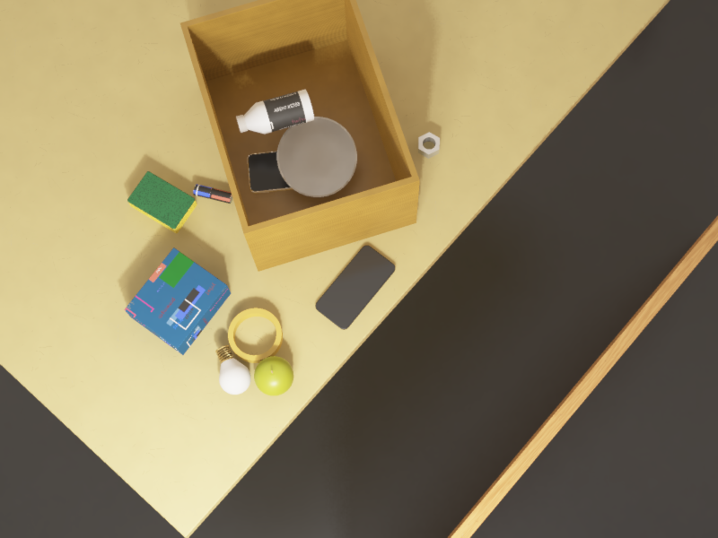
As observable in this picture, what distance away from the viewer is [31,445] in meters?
2.947

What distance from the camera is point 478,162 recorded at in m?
2.133

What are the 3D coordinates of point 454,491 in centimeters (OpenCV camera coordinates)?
(23.9, 55.8, 289.1)

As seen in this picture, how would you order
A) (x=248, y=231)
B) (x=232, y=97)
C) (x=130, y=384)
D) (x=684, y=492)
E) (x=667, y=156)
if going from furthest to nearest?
(x=667, y=156) → (x=684, y=492) → (x=232, y=97) → (x=130, y=384) → (x=248, y=231)

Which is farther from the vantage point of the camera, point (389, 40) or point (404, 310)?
point (404, 310)

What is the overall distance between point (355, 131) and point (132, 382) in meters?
0.614

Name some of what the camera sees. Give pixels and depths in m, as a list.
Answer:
- phone (354,287): 2.063 m

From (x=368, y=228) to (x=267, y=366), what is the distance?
0.304 metres

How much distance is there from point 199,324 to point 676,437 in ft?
4.736

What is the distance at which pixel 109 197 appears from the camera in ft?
6.988

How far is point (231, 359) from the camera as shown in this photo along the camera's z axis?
6.562ft

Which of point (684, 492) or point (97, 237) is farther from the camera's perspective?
point (684, 492)

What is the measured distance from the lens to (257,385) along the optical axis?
1.984m

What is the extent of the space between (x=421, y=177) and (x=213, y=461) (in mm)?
634

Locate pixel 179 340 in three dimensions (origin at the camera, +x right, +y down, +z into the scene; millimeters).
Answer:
(-308, 123, 1991)

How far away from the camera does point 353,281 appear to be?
206.6 cm

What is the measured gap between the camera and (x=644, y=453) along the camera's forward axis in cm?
290.7

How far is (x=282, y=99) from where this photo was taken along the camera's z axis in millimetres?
2039
